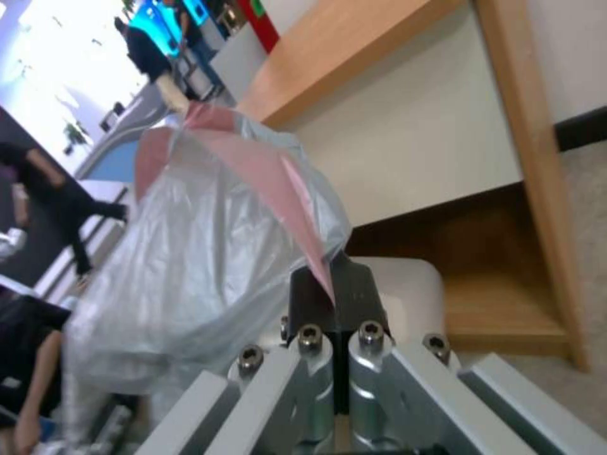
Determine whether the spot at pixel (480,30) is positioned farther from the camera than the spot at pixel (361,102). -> No
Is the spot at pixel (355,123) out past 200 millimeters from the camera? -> Yes
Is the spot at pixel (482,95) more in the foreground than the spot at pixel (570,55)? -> Yes
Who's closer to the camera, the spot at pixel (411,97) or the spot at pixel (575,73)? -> Pretty sure it's the spot at pixel (411,97).
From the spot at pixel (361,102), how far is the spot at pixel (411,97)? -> It comes to 50 millimeters.
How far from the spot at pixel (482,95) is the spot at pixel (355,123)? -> Roughly 124 millimeters.
